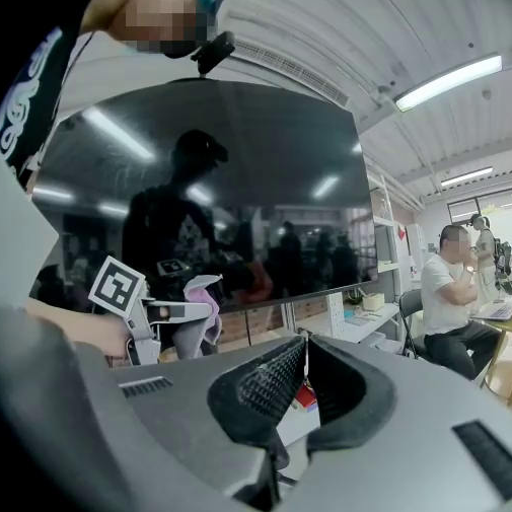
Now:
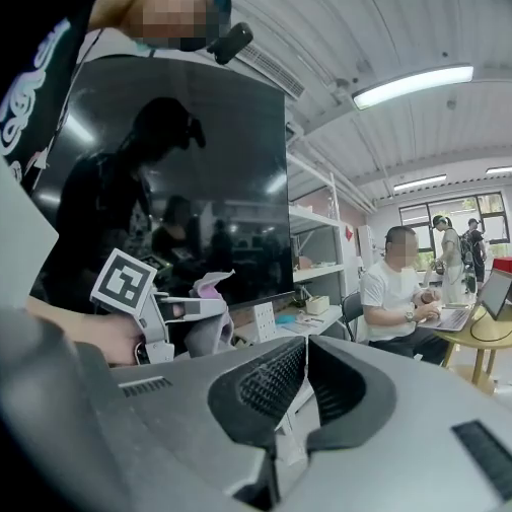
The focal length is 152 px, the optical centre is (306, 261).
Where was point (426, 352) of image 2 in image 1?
[477, 348]
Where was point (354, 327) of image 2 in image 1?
[409, 323]
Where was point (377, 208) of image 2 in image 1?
[425, 205]
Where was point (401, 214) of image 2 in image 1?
[451, 210]
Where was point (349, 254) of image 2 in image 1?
[402, 253]
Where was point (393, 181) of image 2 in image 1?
[440, 177]
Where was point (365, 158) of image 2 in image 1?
[410, 156]
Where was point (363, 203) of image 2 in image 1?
[410, 201]
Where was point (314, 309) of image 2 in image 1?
[371, 306]
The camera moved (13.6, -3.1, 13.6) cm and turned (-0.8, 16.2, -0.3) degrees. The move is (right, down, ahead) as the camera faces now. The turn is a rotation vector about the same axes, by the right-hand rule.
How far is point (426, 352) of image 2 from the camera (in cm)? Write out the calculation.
Same point in image 1: (477, 348)
Lens distortion: too large to triangulate
Depth ≈ 76.4 cm
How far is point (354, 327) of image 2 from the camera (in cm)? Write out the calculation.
Same point in image 1: (409, 323)
Lens distortion: too large to triangulate
Depth ≈ 137.9 cm
